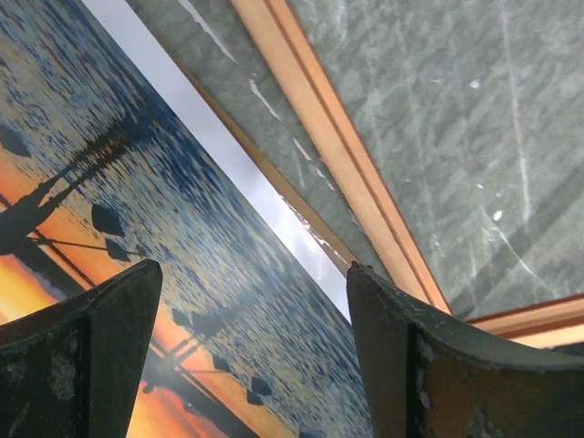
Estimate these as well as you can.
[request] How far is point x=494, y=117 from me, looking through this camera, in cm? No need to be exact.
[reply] ~27cm
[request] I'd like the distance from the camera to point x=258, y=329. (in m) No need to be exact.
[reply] ~0.25m
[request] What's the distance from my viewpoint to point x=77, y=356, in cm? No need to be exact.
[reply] ~8cm
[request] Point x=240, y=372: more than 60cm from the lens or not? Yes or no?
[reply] no
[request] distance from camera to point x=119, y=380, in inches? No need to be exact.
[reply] ~4in
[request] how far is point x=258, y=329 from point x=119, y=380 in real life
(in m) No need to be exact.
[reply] ~0.15m
